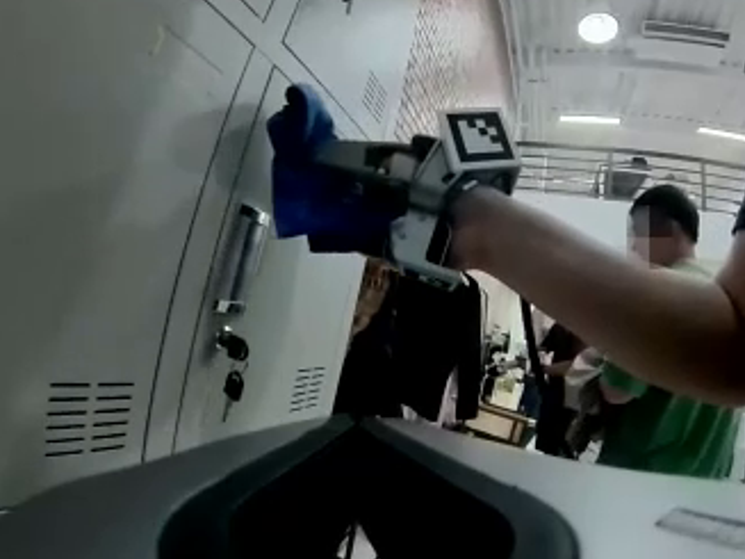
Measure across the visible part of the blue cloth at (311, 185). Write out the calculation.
Physical size ≈ 14.2 cm
Edges: (269, 124), (357, 251)
Size in pixels = √((357 - 269)² + (251 - 124)²) = 155 px
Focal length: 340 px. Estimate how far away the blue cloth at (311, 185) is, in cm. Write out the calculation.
Depth = focal length · physical size / size in pixels = 340 · 14.2 / 155 = 31.1 cm
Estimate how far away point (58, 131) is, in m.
0.170
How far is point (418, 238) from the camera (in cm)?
28.1
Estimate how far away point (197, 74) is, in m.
0.250
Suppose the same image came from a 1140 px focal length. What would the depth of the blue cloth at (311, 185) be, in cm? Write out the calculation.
Depth = focal length · physical size / size in pixels = 1140 · 14.2 / 155 = 104.4 cm
